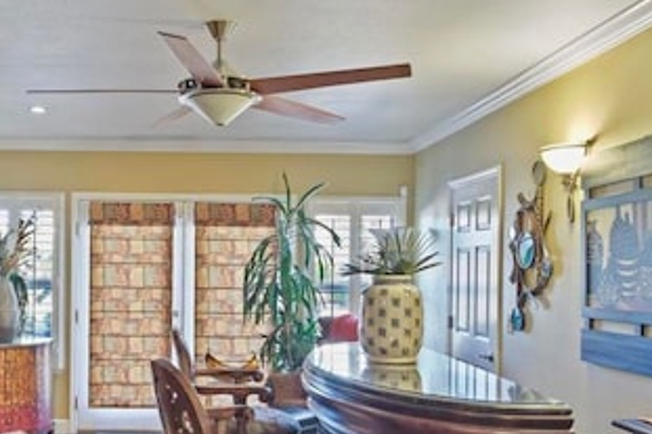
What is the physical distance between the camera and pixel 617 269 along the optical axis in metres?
3.43

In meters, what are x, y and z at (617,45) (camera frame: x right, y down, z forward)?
(1.26, -0.75, 3.57)

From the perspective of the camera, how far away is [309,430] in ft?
12.1

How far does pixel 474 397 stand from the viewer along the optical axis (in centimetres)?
231

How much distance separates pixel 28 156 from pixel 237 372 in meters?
3.53

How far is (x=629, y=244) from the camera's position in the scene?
11.0 ft

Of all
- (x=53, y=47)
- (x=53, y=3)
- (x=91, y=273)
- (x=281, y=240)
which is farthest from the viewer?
(x=91, y=273)

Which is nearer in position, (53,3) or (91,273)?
(53,3)

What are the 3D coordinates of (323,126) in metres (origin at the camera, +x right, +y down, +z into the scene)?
(-0.04, -0.69, 5.79)

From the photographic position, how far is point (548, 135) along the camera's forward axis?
4211 mm

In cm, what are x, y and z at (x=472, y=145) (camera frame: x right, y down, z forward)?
(97, -48, 532)

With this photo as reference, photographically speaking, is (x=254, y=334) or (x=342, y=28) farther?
(x=254, y=334)

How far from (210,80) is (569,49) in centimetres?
184

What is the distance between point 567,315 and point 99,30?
2.67 metres

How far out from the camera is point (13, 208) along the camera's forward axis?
6068mm

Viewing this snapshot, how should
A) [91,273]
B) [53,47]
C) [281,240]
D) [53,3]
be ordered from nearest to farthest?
[53,3] → [53,47] → [281,240] → [91,273]

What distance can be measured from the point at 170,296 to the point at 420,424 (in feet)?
14.3

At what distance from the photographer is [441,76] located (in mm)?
4349

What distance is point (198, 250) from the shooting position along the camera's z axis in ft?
20.9

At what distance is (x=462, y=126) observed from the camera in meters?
5.52

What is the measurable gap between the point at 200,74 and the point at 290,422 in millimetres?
1682

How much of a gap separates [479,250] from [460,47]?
5.66 feet

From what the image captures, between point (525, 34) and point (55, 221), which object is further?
point (55, 221)
